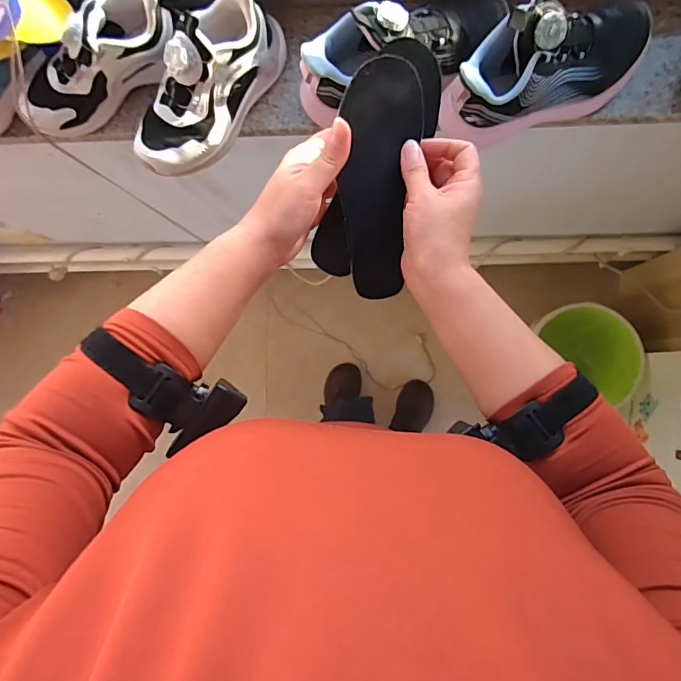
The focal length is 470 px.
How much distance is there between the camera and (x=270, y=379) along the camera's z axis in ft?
4.563

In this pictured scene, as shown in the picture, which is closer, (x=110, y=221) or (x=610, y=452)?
(x=610, y=452)

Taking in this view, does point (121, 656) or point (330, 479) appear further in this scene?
point (330, 479)

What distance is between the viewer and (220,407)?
0.380 m

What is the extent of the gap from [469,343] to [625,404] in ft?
3.078

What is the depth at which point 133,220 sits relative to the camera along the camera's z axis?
3.866 ft

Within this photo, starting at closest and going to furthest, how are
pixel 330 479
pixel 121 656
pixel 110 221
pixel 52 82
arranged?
1. pixel 121 656
2. pixel 330 479
3. pixel 52 82
4. pixel 110 221

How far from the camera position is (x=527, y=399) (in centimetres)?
33.7

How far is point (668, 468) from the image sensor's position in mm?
900

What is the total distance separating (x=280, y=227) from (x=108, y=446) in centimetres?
19.2

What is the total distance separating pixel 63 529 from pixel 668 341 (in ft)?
3.916

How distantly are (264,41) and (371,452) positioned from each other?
17.45 inches

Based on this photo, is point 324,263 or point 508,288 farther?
point 508,288

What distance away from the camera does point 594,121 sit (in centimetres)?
48.4

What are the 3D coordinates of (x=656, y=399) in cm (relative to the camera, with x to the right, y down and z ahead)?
(68.9, 12.7, 100.4)

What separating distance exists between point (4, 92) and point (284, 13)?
1.060 ft

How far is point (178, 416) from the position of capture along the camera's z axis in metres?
0.370

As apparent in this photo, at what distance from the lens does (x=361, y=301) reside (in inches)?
53.19

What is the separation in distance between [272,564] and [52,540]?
12.3 cm

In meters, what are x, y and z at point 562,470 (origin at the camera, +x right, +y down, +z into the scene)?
(0.155, 0.090, 0.326)

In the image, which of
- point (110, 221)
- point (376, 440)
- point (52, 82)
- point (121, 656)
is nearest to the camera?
point (121, 656)

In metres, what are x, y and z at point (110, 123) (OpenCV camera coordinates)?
(-0.263, -0.250, 0.547)

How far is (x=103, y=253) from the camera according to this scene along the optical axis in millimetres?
1219
